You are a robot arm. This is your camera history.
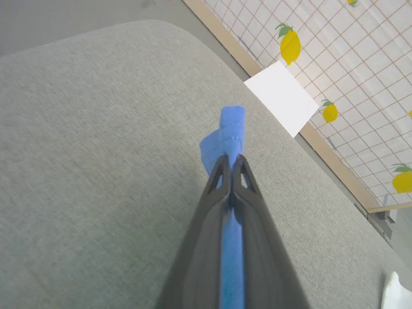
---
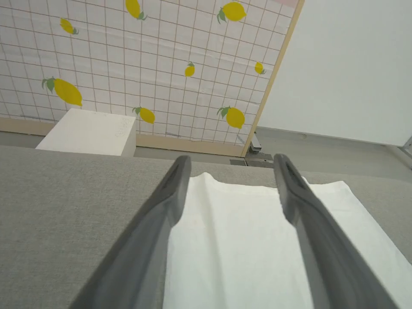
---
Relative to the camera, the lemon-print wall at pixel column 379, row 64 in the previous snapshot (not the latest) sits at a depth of 0.53 m.
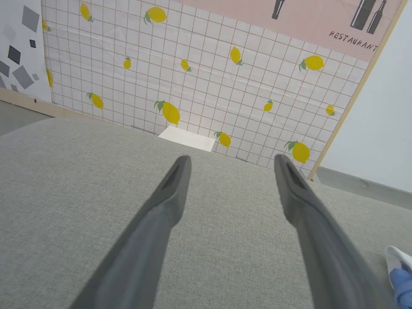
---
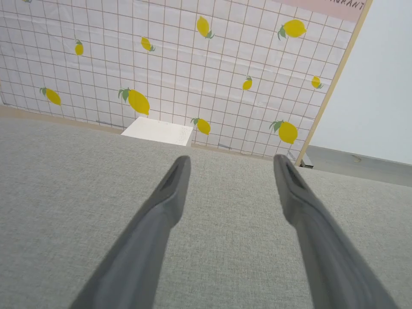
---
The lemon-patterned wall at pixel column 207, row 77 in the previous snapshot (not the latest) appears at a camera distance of 0.84 m.
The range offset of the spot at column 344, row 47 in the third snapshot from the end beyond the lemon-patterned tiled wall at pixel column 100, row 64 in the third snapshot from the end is 0.19 m.
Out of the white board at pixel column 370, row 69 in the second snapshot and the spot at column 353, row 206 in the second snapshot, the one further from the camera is the white board at pixel column 370, row 69 in the second snapshot.
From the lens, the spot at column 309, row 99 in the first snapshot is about 0.71 m away.
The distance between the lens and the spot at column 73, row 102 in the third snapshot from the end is 0.77 m.
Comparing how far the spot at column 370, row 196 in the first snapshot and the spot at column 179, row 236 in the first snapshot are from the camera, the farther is the spot at column 370, row 196 in the first snapshot.
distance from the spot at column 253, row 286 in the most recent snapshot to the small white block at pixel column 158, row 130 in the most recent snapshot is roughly 0.71 m
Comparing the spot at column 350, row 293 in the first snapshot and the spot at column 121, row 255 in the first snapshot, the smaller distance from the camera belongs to the spot at column 121, row 255 in the first snapshot.
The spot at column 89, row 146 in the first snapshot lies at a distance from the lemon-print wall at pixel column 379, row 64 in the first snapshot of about 0.71 m.
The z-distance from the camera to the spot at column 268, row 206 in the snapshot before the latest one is 0.32 m.
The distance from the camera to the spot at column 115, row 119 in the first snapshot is 0.22 m.
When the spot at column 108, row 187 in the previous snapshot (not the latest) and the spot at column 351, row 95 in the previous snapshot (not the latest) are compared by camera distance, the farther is the spot at column 351, row 95 in the previous snapshot (not the latest).
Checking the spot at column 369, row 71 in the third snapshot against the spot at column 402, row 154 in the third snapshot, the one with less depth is the spot at column 369, row 71 in the third snapshot.
